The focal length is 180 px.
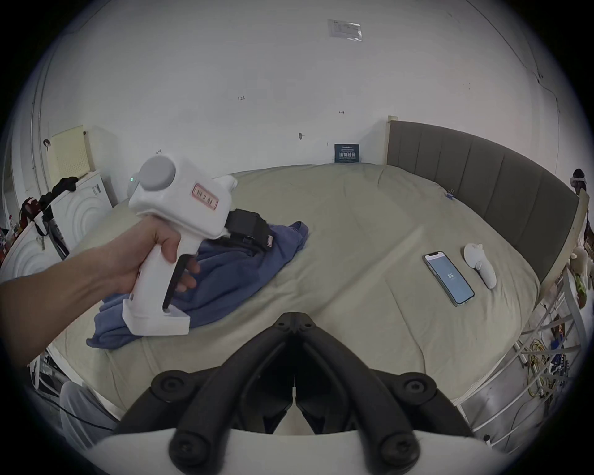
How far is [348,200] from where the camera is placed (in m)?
0.547

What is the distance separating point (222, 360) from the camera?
0.194 m

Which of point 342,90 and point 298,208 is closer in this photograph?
point 298,208

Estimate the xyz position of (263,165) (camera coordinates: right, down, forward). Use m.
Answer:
(-0.216, -0.466, 1.054)

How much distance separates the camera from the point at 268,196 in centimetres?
61.2

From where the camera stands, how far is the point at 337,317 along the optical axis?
0.809 feet

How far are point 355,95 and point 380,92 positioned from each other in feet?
0.644

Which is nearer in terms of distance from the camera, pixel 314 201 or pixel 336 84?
pixel 314 201

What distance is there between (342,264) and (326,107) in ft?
3.332

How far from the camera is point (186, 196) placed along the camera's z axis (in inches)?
5.22

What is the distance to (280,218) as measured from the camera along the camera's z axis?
1.585 feet

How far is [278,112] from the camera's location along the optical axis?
87.5 cm

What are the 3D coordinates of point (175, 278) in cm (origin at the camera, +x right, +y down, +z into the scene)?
(-12.1, 4.1, 14.6)

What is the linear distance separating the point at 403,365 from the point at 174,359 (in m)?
0.335

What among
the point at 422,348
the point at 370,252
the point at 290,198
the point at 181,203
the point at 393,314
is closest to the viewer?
the point at 181,203

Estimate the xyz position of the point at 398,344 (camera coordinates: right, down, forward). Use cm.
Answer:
(14.7, 15.5, 19.9)

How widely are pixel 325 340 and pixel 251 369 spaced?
3.6 cm

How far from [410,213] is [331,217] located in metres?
0.252

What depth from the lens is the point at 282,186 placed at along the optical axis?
27.34 inches

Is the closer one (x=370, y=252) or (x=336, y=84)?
(x=370, y=252)

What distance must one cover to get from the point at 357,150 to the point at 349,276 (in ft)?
3.440

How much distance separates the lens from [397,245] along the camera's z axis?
362mm

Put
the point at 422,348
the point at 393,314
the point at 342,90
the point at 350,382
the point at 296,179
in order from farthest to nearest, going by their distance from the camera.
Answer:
the point at 342,90
the point at 296,179
the point at 393,314
the point at 422,348
the point at 350,382
